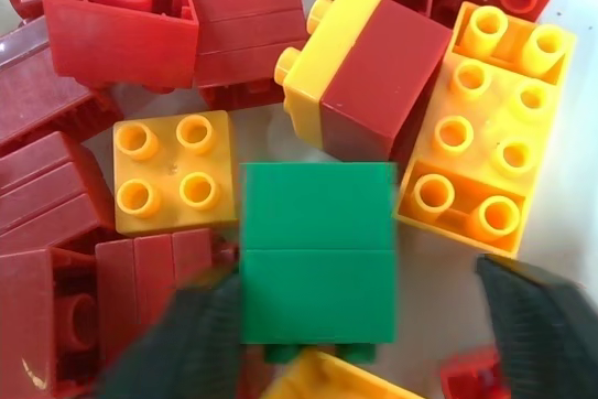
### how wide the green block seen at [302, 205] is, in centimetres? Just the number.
1.9

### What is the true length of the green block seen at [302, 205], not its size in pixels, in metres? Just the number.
0.032

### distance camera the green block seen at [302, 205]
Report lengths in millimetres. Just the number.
95

